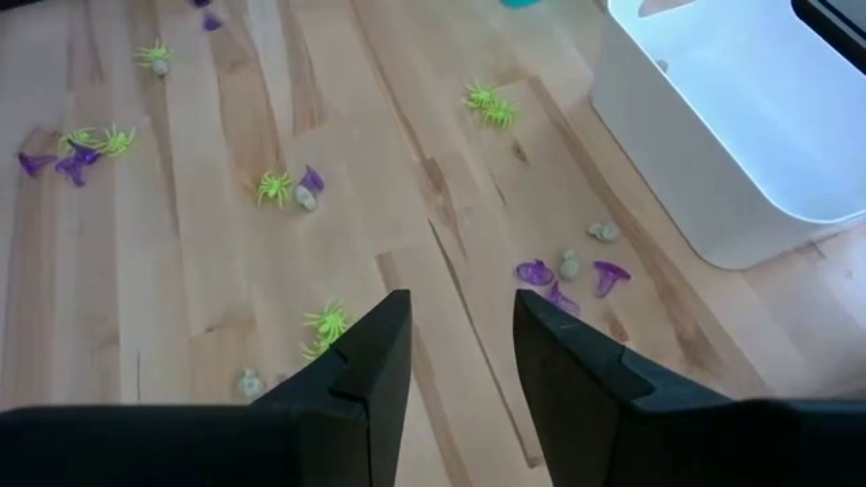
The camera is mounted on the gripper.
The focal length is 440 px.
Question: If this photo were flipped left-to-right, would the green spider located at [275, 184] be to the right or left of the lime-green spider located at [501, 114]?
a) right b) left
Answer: a

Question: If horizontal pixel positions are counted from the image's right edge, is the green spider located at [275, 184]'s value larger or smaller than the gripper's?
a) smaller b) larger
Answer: b

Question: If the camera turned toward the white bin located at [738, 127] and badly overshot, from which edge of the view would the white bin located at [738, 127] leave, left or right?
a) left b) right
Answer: a

